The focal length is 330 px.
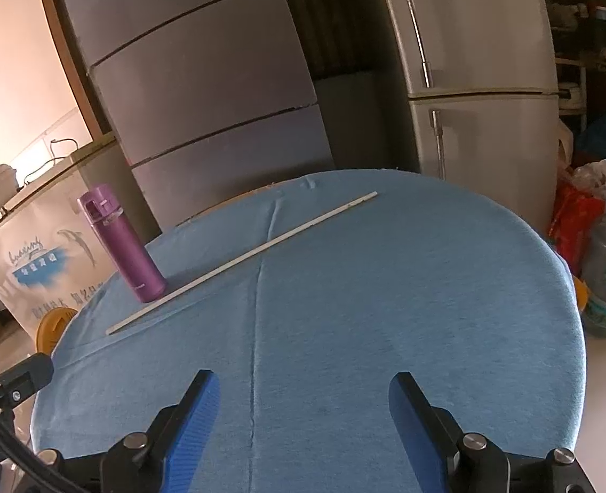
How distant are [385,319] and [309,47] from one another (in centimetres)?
133.3

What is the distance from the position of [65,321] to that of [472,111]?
5.246 ft

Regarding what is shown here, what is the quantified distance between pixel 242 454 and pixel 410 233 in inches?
15.75

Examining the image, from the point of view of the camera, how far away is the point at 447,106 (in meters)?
0.783

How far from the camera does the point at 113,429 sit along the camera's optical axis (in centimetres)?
32.6

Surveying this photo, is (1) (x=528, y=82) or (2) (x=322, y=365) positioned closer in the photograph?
(2) (x=322, y=365)

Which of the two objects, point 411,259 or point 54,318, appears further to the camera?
point 54,318

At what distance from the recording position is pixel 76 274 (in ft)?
3.796

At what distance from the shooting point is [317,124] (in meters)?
0.824

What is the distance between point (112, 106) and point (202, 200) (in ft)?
1.339

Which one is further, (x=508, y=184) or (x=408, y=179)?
(x=508, y=184)

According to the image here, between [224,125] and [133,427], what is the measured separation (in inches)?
29.18

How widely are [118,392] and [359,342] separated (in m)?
0.343

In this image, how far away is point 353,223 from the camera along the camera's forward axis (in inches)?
22.64

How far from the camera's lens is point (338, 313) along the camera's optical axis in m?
0.405

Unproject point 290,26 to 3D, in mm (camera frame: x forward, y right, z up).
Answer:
(677, -28, 544)

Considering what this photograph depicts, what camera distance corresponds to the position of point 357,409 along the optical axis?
0.287m

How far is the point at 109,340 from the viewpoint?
1.589 ft

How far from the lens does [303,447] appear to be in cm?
26.7

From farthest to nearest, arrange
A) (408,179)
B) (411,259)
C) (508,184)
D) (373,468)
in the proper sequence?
1. (508,184)
2. (408,179)
3. (411,259)
4. (373,468)

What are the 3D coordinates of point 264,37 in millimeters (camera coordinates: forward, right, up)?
(692, -92, 522)

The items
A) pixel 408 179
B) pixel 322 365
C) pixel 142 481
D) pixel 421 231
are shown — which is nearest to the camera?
pixel 142 481

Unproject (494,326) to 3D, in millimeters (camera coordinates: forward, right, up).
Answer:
(320, 218, -84)
